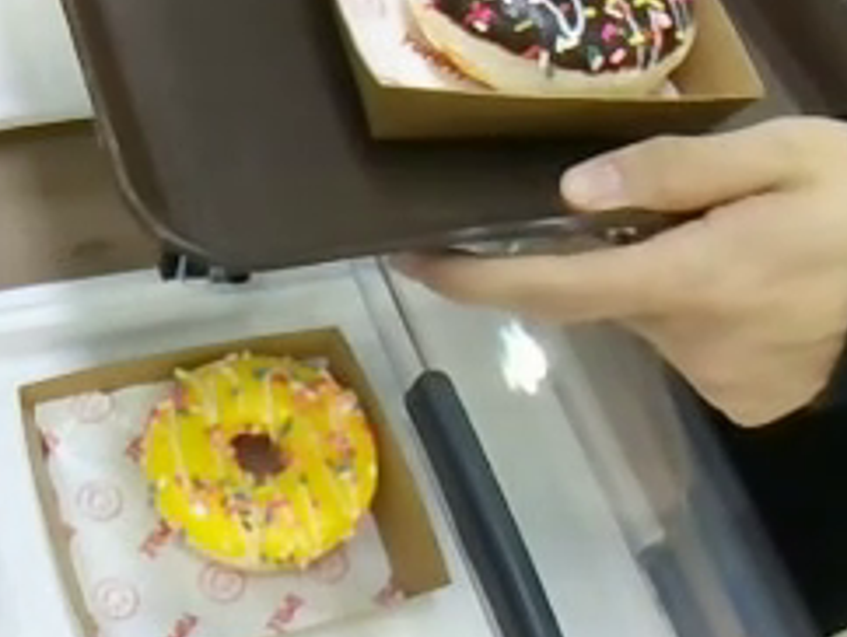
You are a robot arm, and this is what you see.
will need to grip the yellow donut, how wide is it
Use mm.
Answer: 92 millimetres.
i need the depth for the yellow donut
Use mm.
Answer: 506 millimetres.
